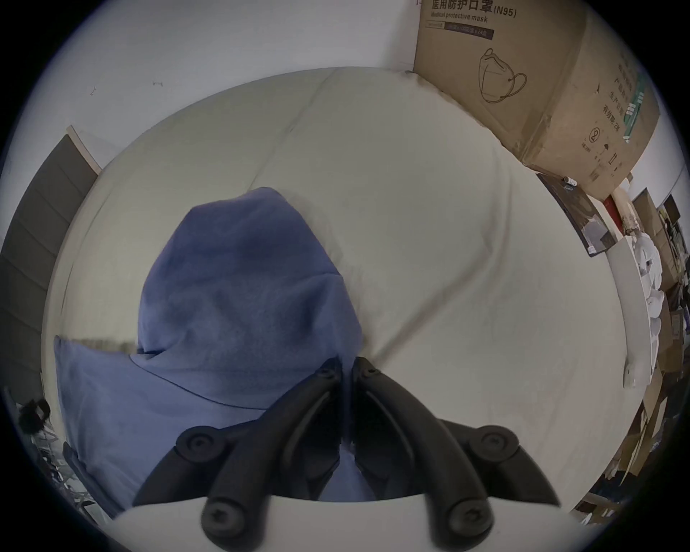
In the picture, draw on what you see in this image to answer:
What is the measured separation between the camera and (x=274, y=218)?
14.4cm

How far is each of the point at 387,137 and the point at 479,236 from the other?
0.162 meters

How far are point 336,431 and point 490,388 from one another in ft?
0.359

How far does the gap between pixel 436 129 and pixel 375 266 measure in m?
0.253

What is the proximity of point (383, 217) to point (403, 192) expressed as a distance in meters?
0.038

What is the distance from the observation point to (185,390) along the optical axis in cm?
11.0

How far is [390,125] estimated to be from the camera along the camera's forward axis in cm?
22.7

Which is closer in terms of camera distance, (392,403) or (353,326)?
(392,403)

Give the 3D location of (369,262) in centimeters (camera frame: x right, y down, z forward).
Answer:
(1.7, -1.0, 14.3)

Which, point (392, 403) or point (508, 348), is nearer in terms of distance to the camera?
point (392, 403)

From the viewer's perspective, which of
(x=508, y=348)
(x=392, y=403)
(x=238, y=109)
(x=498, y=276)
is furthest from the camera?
(x=238, y=109)

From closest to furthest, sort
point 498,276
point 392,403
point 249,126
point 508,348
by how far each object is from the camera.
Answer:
point 392,403 < point 508,348 < point 498,276 < point 249,126

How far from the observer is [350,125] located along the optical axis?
223 mm

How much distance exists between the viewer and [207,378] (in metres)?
0.110

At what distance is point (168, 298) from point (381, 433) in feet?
0.540

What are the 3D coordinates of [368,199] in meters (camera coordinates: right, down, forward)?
(0.021, -0.066, 0.166)

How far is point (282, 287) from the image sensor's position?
0.425ft

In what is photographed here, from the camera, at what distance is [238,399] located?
0.356ft

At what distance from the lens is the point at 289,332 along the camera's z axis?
0.397 ft

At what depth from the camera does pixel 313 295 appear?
12.7cm

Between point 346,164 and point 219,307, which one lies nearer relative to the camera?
point 219,307

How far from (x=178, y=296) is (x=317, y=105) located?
34.2cm

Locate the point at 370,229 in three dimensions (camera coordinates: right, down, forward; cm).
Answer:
(2.0, -3.6, 15.4)
